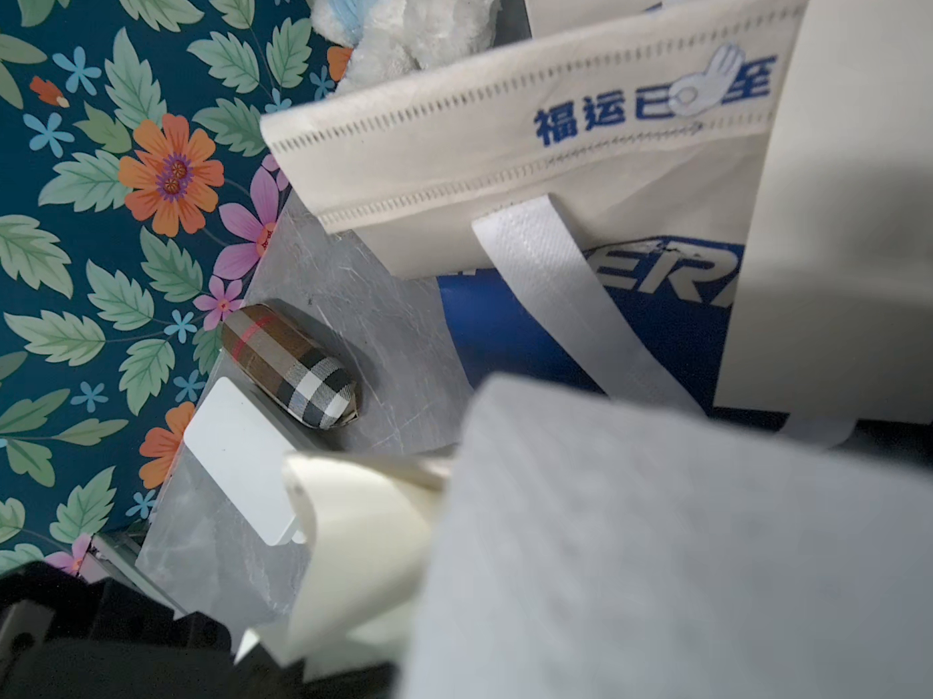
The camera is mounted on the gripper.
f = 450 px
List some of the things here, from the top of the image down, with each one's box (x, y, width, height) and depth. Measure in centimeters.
- plaid pouch: [221, 304, 137, 126]; 37.6 cm
- white card: [184, 378, 115, 167]; 37.3 cm

